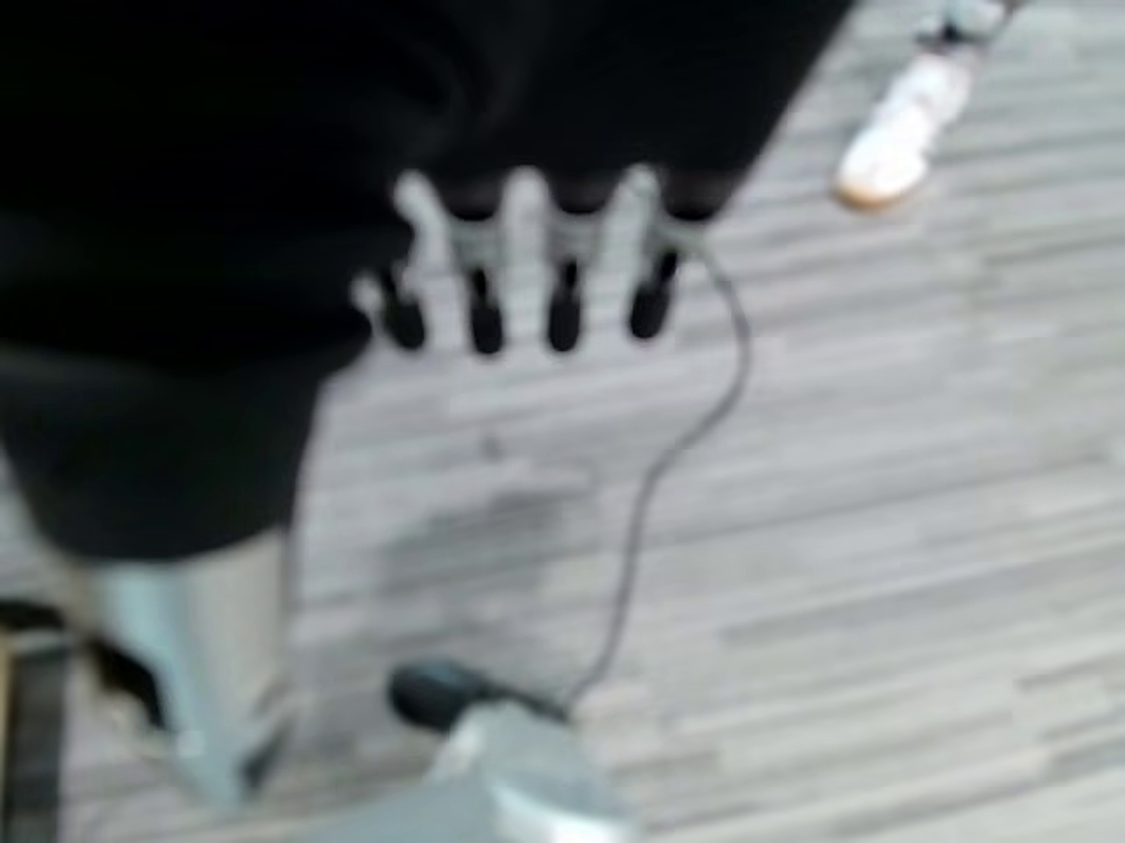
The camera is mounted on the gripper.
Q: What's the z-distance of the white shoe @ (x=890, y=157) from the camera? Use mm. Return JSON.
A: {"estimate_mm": 771}
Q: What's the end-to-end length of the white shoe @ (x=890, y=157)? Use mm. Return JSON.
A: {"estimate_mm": 268}
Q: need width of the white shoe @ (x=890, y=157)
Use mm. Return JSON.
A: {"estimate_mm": 96}
